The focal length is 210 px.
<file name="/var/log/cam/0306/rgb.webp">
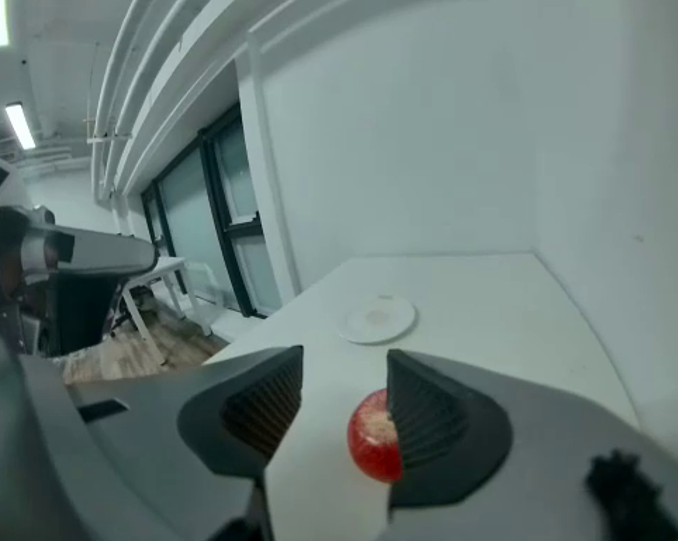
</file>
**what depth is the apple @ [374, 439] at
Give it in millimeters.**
143 mm

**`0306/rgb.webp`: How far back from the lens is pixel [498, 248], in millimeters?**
528 mm

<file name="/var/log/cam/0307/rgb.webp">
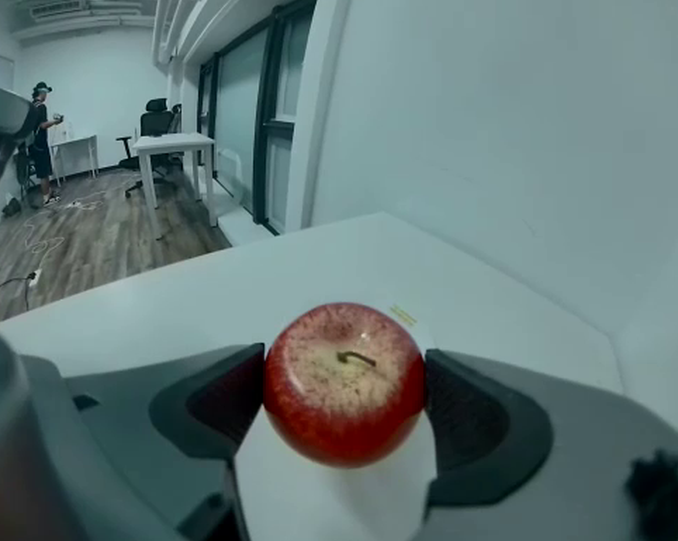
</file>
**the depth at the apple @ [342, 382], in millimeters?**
75 mm

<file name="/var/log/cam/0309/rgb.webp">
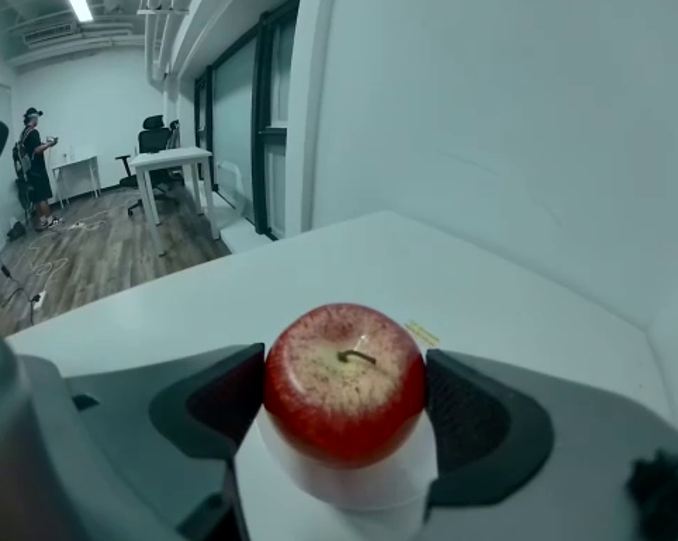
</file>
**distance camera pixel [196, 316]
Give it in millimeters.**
184 mm

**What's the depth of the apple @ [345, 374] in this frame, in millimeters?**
76 mm

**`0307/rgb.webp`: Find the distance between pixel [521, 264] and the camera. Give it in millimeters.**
349 mm

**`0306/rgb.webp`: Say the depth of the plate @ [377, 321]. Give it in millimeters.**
382 mm

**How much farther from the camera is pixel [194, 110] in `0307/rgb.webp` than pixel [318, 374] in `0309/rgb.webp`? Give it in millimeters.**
2517 mm

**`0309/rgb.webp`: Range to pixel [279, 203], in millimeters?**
1559 mm

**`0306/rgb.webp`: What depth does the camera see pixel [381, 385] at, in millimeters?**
259 mm

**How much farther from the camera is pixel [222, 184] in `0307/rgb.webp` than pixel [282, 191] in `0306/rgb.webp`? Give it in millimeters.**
1618 mm

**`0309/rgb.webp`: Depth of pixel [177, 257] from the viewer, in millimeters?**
1468 mm

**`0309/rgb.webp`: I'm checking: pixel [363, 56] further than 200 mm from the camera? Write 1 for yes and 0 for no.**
1

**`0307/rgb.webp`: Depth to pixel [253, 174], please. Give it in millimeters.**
1546 mm

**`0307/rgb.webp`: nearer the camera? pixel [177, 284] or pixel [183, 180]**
pixel [177, 284]

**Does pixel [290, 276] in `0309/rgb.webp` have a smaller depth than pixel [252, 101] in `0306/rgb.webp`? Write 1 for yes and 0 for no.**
1

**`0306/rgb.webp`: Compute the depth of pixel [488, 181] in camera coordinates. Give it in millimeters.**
474 mm

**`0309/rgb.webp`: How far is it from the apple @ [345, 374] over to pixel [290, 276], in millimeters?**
188 mm

